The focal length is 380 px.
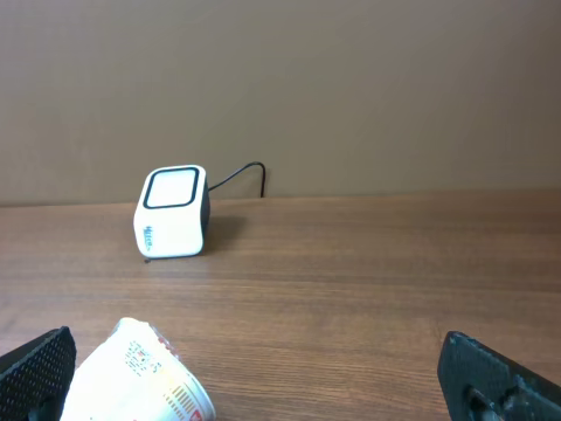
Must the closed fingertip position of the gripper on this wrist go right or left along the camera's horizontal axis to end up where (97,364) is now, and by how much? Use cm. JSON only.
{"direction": "left", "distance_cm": 10.9}

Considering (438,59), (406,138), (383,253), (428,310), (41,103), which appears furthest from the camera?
(41,103)

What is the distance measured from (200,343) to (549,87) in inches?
21.38

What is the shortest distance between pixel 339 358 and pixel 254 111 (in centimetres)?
38.7

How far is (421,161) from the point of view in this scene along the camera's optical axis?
1.921 feet

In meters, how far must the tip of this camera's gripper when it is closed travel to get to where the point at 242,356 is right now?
0.260

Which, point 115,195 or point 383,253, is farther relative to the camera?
point 115,195

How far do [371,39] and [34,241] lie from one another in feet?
1.933

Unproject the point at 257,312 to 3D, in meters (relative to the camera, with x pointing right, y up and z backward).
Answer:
(-0.024, -0.104, -0.385)

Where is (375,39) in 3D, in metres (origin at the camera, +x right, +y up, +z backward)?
(0.127, 0.229, -0.514)

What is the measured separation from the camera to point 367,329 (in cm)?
35.4

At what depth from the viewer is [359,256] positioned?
18.22 inches

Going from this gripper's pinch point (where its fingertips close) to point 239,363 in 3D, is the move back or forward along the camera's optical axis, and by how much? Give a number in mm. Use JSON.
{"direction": "forward", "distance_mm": 234}

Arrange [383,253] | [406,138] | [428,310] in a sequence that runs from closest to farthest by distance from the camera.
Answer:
[428,310] < [383,253] < [406,138]

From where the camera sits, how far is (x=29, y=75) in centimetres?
59.5

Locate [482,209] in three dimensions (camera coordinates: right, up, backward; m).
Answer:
(0.277, 0.001, -0.538)

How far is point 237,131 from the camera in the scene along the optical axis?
597mm

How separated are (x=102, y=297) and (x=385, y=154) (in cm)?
44.0

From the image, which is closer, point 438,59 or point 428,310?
point 428,310

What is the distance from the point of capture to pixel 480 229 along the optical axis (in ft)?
1.612

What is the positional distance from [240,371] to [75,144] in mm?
526

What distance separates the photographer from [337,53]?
0.527 meters

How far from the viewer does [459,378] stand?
8.9cm

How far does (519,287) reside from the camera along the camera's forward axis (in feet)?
1.278

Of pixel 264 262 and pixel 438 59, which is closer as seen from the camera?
pixel 264 262

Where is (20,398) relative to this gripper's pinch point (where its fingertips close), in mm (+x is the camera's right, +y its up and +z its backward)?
(-45, -3, 23)

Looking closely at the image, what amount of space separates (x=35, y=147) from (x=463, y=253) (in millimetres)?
706
